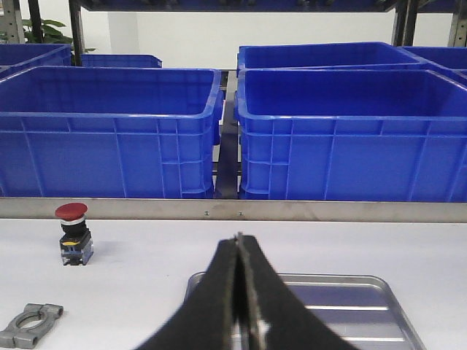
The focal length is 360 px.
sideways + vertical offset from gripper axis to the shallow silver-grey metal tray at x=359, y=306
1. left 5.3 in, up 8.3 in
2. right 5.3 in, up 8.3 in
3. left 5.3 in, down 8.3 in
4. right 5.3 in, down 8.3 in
4.

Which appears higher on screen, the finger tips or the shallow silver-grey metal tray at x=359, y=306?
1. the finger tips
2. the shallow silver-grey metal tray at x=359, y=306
1.

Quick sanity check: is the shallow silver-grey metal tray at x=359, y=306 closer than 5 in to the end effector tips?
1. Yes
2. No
2.

